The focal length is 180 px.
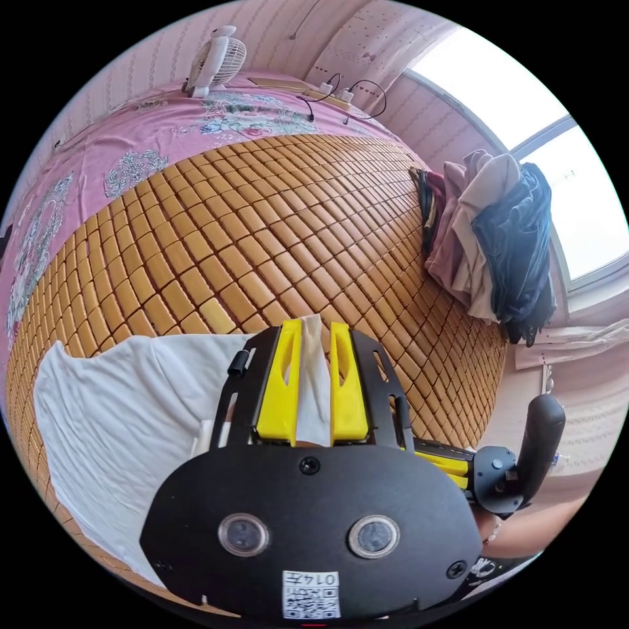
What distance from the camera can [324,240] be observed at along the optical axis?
0.239 metres

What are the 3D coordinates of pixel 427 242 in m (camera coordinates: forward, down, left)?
(0.324, -0.165, -0.233)

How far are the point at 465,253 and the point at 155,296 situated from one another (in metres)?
0.440

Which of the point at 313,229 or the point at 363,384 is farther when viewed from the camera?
the point at 313,229

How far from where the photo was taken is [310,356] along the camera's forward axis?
197 mm

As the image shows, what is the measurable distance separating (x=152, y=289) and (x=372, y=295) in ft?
0.889

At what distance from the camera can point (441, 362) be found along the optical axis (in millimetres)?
274

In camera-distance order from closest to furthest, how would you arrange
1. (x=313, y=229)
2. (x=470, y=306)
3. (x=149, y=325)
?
1. (x=149, y=325)
2. (x=313, y=229)
3. (x=470, y=306)

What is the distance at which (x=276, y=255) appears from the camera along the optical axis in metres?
0.210

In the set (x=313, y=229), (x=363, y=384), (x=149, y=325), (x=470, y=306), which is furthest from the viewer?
(x=470, y=306)

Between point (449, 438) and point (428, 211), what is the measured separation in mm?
493

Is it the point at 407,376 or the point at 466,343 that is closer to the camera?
the point at 407,376

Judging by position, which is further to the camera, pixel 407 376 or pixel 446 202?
pixel 446 202

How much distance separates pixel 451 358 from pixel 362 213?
1.017 ft

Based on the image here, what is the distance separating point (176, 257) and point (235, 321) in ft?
0.340

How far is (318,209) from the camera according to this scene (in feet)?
0.815

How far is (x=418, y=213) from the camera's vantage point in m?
0.360

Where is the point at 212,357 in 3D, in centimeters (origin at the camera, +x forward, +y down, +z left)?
(16.0, 3.5, 10.0)

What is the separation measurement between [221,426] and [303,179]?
1.109 ft

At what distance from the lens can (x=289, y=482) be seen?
0.134 feet

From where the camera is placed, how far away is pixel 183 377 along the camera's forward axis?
14.4 centimetres

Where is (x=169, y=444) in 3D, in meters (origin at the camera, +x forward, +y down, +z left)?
(0.124, 0.124, 0.147)

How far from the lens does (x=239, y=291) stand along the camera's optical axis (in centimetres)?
18.4
